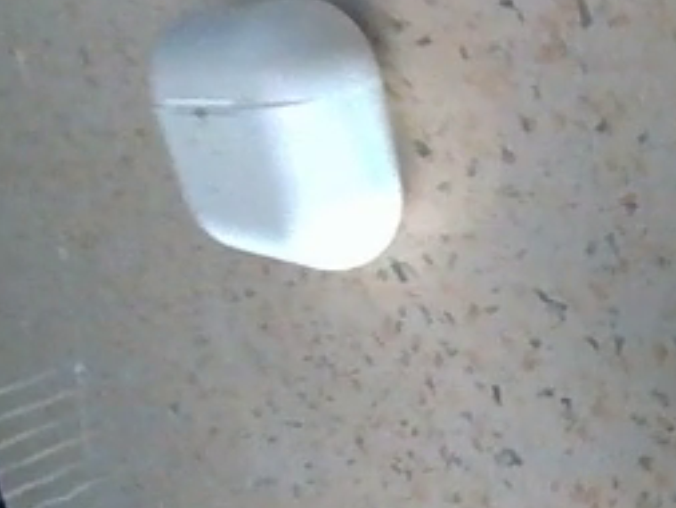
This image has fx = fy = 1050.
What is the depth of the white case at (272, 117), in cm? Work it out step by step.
Actual span ≈ 4.2 cm
Edges: (250, 3), (302, 266)
Span in the image = √((302 − 250)² + (266 − 3)²) = 268 px
Distance = focal length × actual span / span in the image = 1050 × 4.2 / 268 = 16.5 cm
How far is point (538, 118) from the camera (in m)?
0.14
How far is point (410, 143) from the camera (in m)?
0.17
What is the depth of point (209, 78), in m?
0.17
